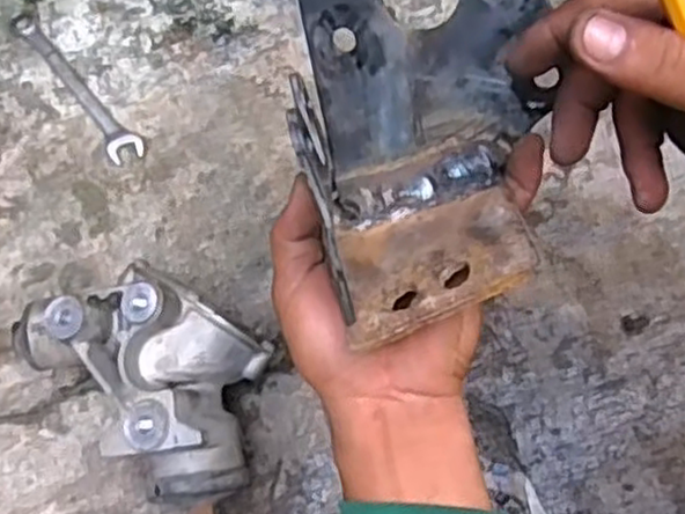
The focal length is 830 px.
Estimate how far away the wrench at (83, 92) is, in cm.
66.6
